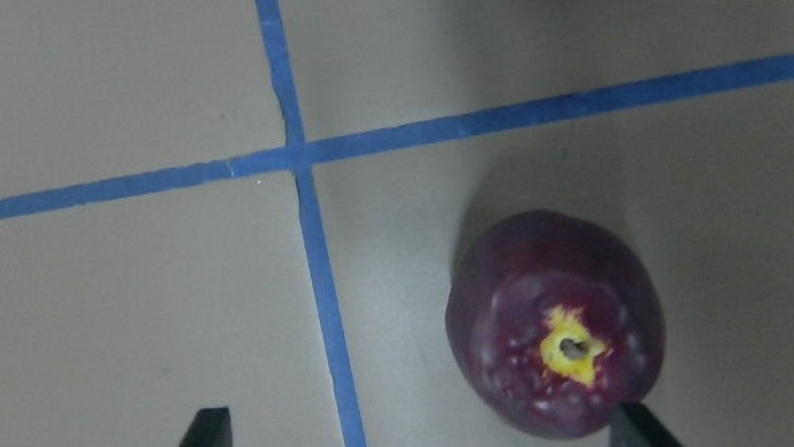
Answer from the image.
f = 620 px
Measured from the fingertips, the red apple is 58 mm away.
